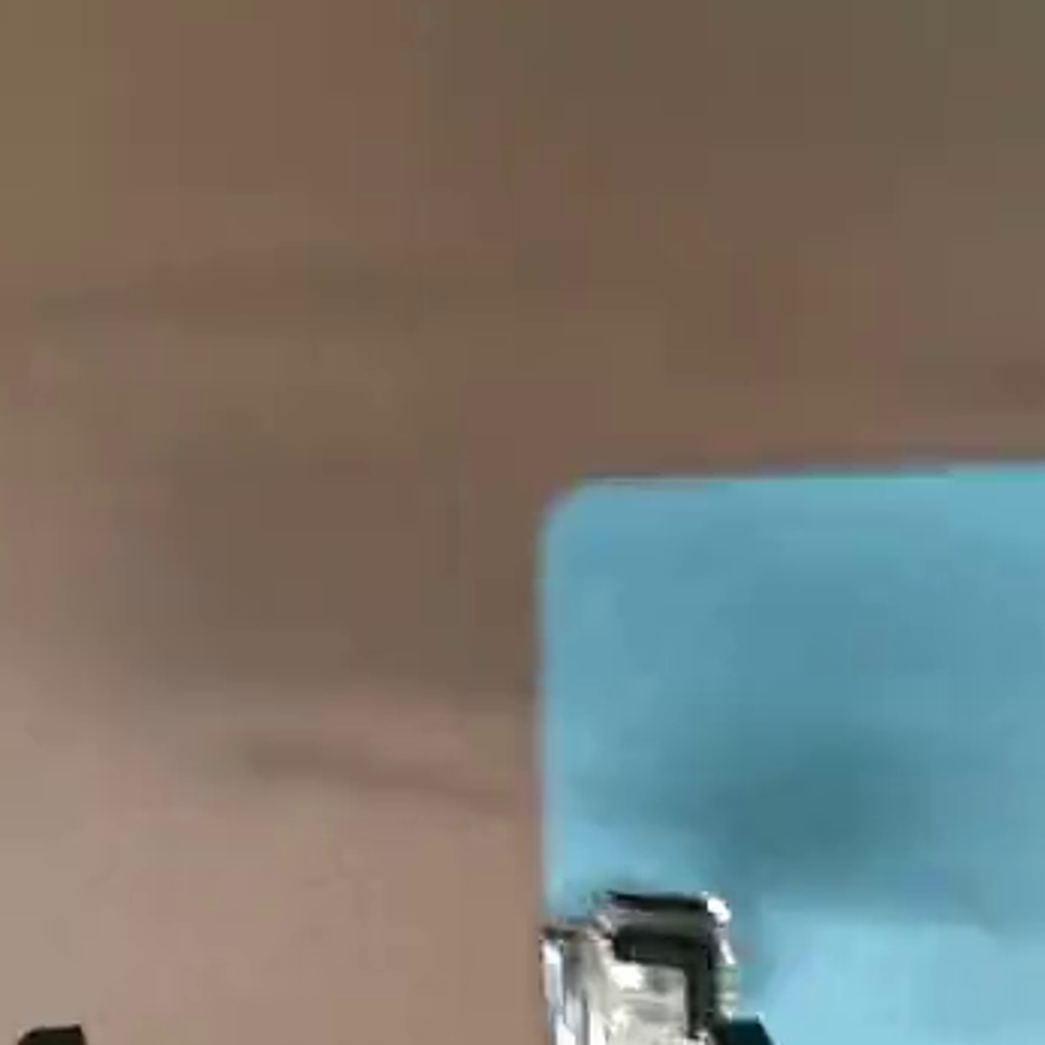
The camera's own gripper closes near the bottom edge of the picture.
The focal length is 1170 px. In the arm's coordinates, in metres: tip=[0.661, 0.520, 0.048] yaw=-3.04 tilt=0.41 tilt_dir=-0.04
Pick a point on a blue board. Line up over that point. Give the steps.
Blue board: pixel (1040, 760)
Where the gripper would land: (515, 949)
Offset right in the image: about 0.078 m
Offset up in the image: about 0.036 m
Image right, in the arm's axes = (cos(yaw), sin(yaw)) = (cos(-3.04), sin(-3.04)) = (-0.995, -0.101)
Image up, in the arm's axes = (-sin(yaw), cos(yaw)) = (0.101, -0.995)
Move = offset right * image right + offset up * image up = 0.078 * (-0.995, -0.101) + 0.036 * (0.101, -0.995) = (-0.074, -0.044) m
Goal = tip + move = (0.661, 0.520) + (-0.074, -0.044) = (0.587, 0.476) m
Distance to move = sqrt((-0.074)^2 + (-0.044)^2) = 0.086 m
Lined up before moving (within 0.02 m)? 0.086 >= 0.02, so no
